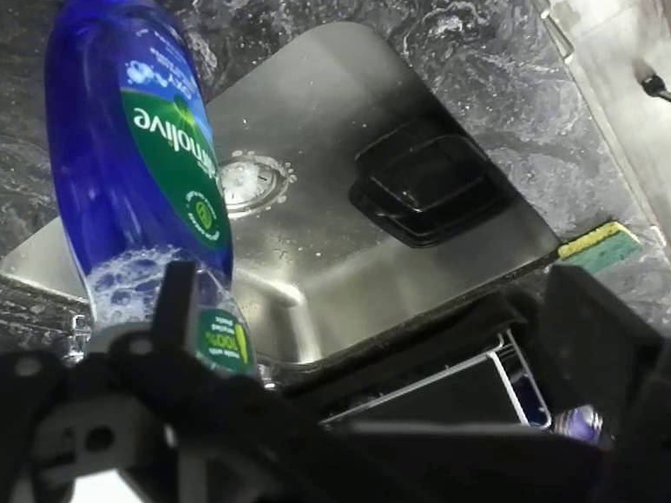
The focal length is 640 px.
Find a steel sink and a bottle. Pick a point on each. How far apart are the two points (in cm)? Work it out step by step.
Steel sink: at (326, 261), depth ≈ 94.5 cm
Bottle: at (127, 143), depth ≈ 27.4 cm
Offset in the image plane ≈ 19.2 cm
Depth offset = 94.5 − 27.4 = 67.1 cm
Distance = √(offset in the image plane² + depth offset²) = √(19.2² + 67.1²) = 69.8 cm
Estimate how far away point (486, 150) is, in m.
0.551
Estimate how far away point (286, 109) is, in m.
0.666
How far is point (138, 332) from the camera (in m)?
0.117
